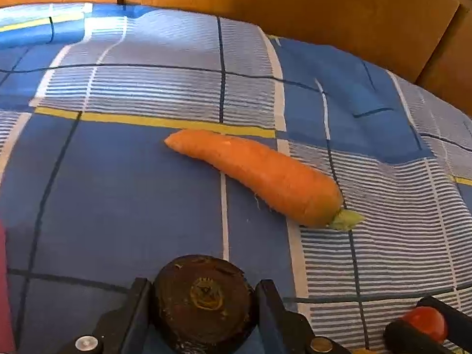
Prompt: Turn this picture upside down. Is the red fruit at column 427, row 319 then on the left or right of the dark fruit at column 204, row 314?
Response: Left.

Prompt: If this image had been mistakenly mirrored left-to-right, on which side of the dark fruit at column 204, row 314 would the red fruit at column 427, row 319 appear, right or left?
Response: Left.

